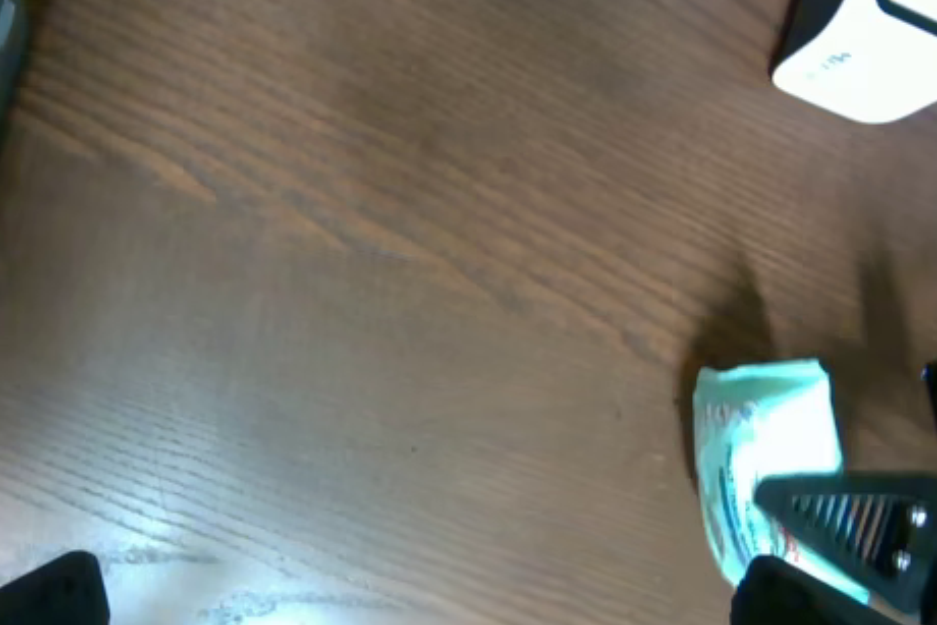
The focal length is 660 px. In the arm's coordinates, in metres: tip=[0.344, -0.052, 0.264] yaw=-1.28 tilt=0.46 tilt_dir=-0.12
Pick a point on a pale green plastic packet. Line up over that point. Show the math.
Pale green plastic packet: at (762, 406)
Spot straight below the gripper: (314, 398)
Error right in the picture: about 0.222 m
Error up in the picture: about 0.003 m
Picture right, in the arm's axes = (cos(yaw), sin(yaw)) = (cos(-1.28), sin(-1.28)) = (0.287, -0.958)
Picture up, in the arm's axes = (-sin(yaw), cos(yaw)) = (0.958, 0.287)
Move = error right * picture right + error up * picture up = 0.222 * (0.287, -0.958) + 0.003 * (0.958, 0.287) = (0.067, -0.212) m
Goal = tip + move = (0.344, -0.052) + (0.067, -0.212) = (0.411, -0.264) m
Distance to move = sqrt(0.067^2 + (-0.212)^2) = 0.222 m
Already lined up (within 0.02 m)? 0.222 >= 0.02, so no
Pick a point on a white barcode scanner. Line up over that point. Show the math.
White barcode scanner: at (885, 47)
Spot straight below the gripper: (314, 398)
Error right in the picture: about 0.298 m
Error up in the picture: about 0.195 m
Picture right, in the arm's axes = (cos(yaw), sin(yaw)) = (cos(-1.28), sin(-1.28)) = (0.287, -0.958)
Picture up, in the arm's axes = (-sin(yaw), cos(yaw)) = (0.958, 0.287)
Move = error right * picture right + error up * picture up = 0.298 * (0.287, -0.958) + 0.195 * (0.958, 0.287) = (0.272, -0.230) m
Goal = tip + move = (0.344, -0.052) + (0.272, -0.230) = (0.616, -0.282) m
Distance to move = sqrt(0.272^2 + (-0.230)^2) = 0.356 m
Already lined up (within 0.02 m)? 0.356 >= 0.02, so no
